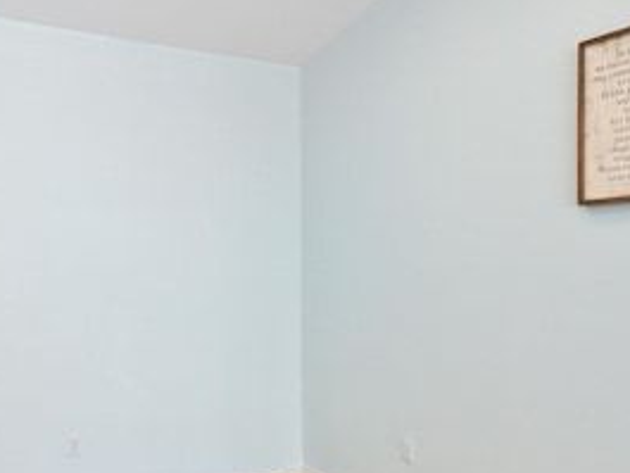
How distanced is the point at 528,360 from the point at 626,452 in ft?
1.65

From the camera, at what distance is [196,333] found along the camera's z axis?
4.00 meters

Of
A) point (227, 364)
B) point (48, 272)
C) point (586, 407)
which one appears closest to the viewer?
point (586, 407)

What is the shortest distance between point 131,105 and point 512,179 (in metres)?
1.97

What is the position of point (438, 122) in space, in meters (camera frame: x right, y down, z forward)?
(0.56, -0.54, 3.58)

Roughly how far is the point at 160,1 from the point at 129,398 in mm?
2081

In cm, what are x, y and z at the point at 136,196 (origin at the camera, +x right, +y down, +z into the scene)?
(-99, -22, 380)

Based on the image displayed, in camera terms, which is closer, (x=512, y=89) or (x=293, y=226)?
(x=512, y=89)

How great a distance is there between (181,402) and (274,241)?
112cm

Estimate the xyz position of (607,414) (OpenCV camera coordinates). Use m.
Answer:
(1.07, 0.68, 2.87)

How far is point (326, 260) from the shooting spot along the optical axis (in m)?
4.21

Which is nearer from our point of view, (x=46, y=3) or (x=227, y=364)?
(x=46, y=3)

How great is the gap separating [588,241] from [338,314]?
1530 mm

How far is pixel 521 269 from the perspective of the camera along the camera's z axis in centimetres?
319

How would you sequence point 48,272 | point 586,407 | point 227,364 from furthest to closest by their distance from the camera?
point 227,364 > point 48,272 > point 586,407

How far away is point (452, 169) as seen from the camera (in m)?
3.51

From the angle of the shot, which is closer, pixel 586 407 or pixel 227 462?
pixel 586 407

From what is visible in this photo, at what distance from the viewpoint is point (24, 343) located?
3.37 meters

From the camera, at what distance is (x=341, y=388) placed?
409 cm

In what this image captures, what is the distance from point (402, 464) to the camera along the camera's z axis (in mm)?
3692

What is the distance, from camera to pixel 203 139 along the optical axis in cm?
408

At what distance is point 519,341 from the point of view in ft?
10.4

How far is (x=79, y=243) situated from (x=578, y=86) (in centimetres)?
239
